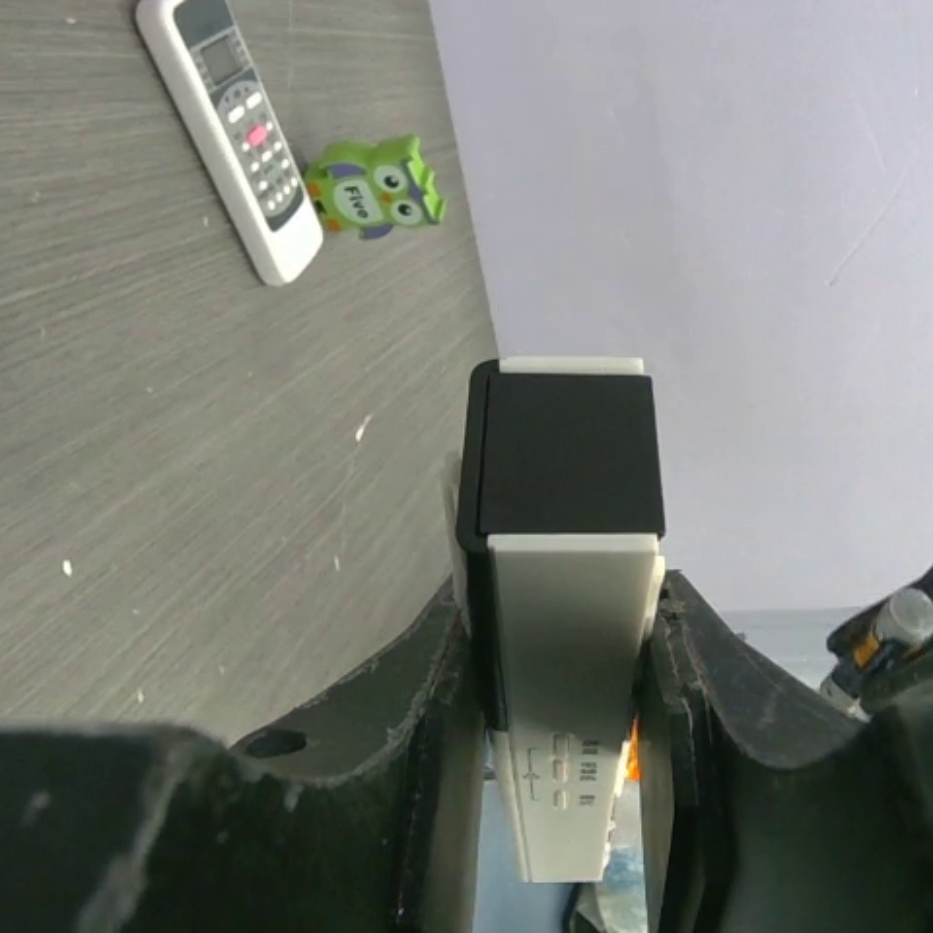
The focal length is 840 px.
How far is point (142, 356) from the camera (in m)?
0.34
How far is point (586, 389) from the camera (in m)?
0.10
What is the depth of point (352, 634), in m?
0.49
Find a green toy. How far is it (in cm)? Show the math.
Location: (370, 183)
Opposite edges: (363, 144), (384, 234)
Span in the image = sqrt((384 - 363)^2 + (234 - 144)^2) = 92 px
True span ≈ 5.1 cm
Depth = focal length * true span / span in the image = 840 * 5.1 / 92 = 46.6 cm
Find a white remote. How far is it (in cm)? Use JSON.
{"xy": [216, 102], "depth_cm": 37.3}
